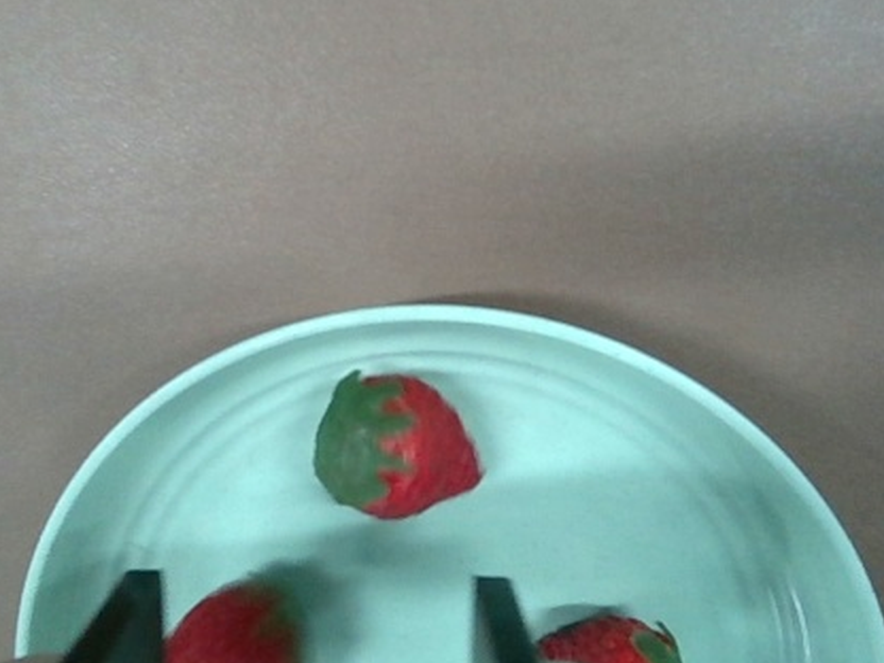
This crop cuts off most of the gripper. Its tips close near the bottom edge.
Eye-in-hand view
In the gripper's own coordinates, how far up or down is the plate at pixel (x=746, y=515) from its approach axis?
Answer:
Up 2.1 centimeters.
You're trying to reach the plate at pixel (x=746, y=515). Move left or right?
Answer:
Right.
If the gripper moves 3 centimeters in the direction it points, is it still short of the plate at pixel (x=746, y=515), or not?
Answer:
No.
